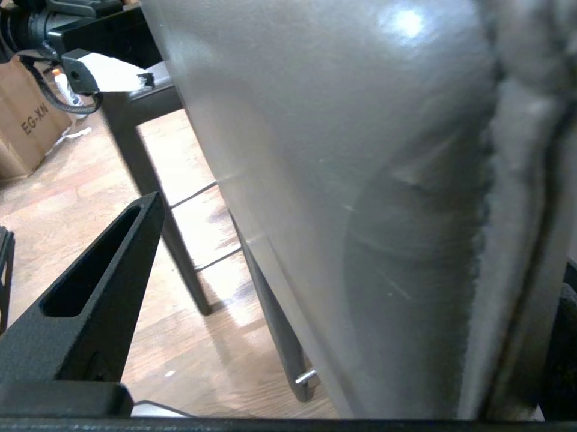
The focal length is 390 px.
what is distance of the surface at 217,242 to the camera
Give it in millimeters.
The surface at 217,242 sits about 1162 millimeters away.
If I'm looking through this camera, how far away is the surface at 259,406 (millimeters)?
About 776 millimeters from the camera.
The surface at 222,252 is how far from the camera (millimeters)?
Roughly 1124 millimeters from the viewpoint.
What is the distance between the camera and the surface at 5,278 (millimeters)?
About 494 millimeters from the camera.
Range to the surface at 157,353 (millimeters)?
919 millimeters.
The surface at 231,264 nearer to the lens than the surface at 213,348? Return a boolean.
false
